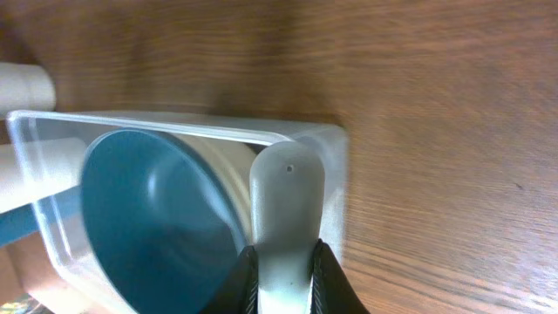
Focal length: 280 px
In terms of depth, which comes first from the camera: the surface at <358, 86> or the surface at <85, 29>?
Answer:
the surface at <358, 86>
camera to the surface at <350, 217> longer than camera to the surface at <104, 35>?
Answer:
no
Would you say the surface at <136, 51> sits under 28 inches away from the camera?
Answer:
yes
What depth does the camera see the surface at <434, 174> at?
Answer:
about 7.4 inches
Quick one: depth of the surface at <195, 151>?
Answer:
about 7.0 inches
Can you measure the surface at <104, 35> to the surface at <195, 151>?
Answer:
about 10.1 inches
